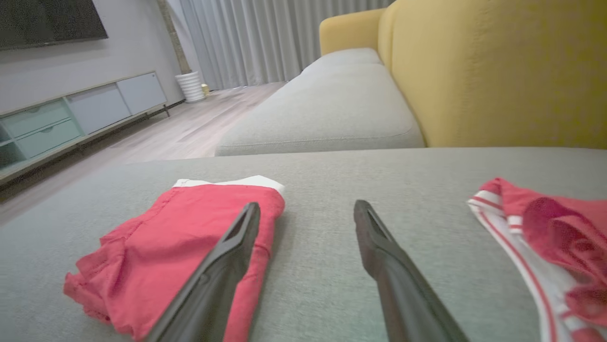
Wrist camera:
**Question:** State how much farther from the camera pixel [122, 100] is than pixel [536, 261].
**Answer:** 200 cm

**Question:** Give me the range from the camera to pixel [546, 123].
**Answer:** 39 cm

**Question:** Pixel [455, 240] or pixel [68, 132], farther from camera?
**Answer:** pixel [68, 132]

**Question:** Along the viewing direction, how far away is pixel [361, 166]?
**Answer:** 33 cm

